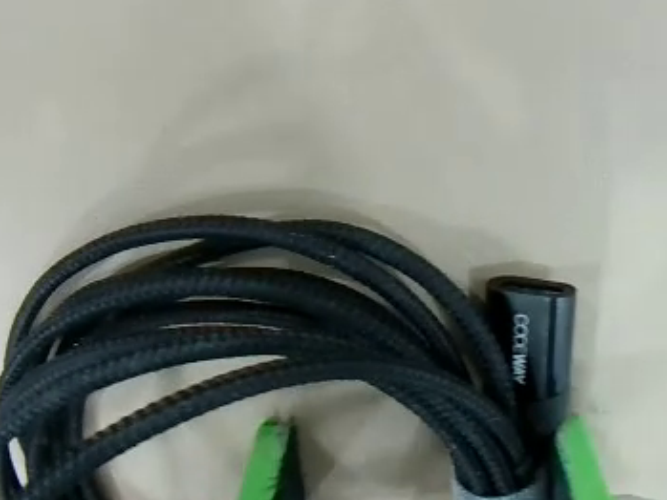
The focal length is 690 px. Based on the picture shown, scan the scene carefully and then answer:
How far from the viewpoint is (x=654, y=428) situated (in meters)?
0.142

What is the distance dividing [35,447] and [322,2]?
0.375 feet

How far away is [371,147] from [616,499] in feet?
0.257

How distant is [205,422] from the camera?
0.150m

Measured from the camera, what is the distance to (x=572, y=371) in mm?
139

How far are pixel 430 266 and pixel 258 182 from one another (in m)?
0.037

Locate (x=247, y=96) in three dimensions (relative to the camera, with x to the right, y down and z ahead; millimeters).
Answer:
(-17, -29, 128)

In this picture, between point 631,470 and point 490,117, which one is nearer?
point 490,117

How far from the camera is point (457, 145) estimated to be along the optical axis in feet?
0.419

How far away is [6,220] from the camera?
0.458 feet

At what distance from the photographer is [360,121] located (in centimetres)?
12.8

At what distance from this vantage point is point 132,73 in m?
0.129

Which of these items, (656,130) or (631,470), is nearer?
(656,130)

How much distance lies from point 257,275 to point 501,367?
0.050m

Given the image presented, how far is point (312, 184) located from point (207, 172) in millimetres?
21

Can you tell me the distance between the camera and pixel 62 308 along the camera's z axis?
0.137 m

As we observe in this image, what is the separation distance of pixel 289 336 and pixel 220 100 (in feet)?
0.152

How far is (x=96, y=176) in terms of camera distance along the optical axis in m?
0.135

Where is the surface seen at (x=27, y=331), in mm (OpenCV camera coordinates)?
(-68, 17, 142)

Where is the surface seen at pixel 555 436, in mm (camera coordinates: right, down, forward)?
(44, 38, 131)
